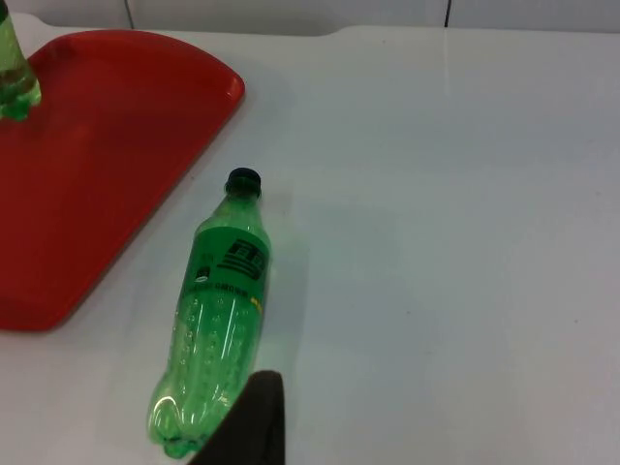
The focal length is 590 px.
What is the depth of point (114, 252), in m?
0.496
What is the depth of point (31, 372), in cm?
43.7
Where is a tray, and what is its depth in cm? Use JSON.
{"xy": [137, 102], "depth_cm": 63.7}
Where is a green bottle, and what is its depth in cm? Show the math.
Position in the image: (218, 317)
Edges: (177, 304), (260, 326)
Size in pixels = sqrt((260 - 177)**2 + (326 - 304)**2) = 86 px
Physical size ~ 6.0 cm
Depth = focal length * physical size / size in pixels = 590 * 6.0 / 86 = 41.2 cm
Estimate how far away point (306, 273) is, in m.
0.487
